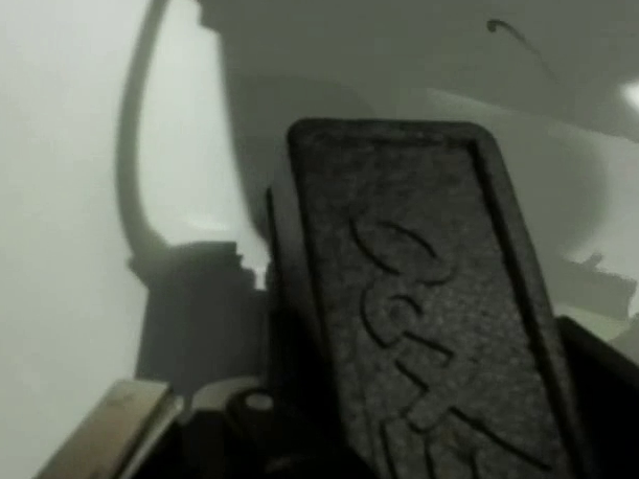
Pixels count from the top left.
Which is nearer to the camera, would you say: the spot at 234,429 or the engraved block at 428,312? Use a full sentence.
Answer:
Measured from the camera, the closer of the spot at 234,429 and the engraved block at 428,312 is the spot at 234,429.
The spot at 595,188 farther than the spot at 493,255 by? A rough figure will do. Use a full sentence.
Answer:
The depth offset of the spot at 595,188 relative to the spot at 493,255 is 0.07 m.
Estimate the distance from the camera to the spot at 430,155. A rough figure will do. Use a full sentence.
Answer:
In camera coordinates, the spot at 430,155 has a depth of 0.17 m.
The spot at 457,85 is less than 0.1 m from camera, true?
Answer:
no
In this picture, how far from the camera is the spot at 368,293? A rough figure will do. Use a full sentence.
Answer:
The estimated depth of the spot at 368,293 from the camera is 0.14 m.
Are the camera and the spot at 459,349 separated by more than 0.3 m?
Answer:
no
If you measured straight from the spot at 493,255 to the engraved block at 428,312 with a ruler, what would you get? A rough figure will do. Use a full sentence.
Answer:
distance from the spot at 493,255 to the engraved block at 428,312 is roughly 0.02 m
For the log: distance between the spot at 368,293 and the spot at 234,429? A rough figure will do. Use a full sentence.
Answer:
The spot at 368,293 and the spot at 234,429 sit about 0.04 m from each other.
